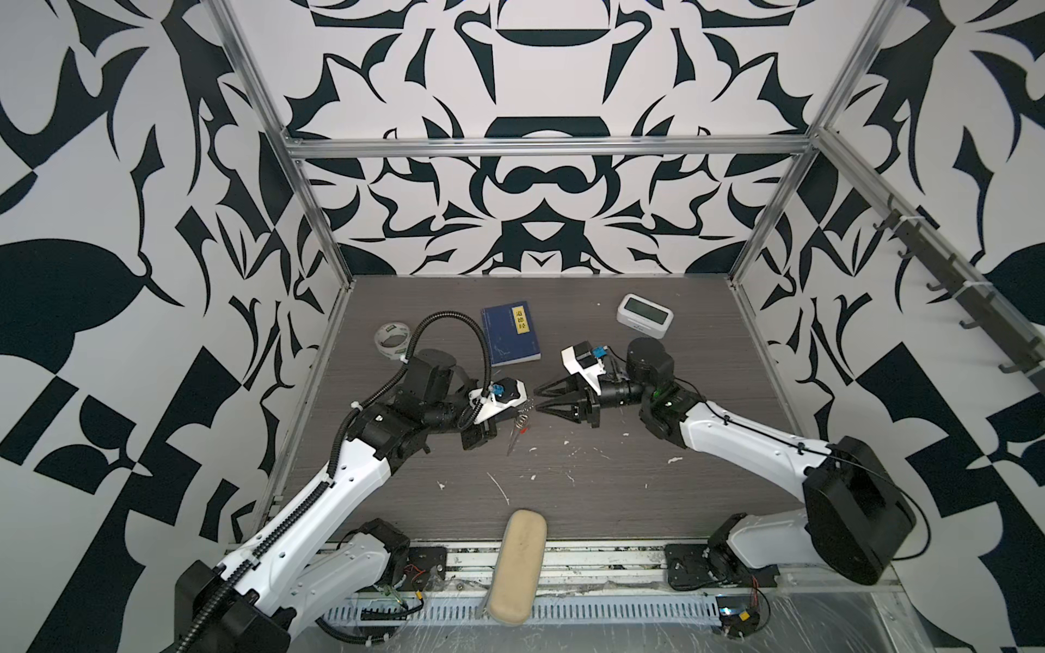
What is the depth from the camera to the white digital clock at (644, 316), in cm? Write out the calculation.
Actual span ≈ 14.6 cm
Edge pixels: (617, 306), (671, 325)
Span in pixels = √((671 - 617)² + (325 - 306)²) = 57 px
Focal length ≈ 410 px
Depth = focal length · actual span / span in pixels = 410 · 14.6 / 57 = 105.0 cm
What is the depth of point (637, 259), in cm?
123.7
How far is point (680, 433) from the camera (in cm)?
61.0
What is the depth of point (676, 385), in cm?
67.3
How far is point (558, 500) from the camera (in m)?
0.837
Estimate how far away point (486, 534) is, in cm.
79.6
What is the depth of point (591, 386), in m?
0.653
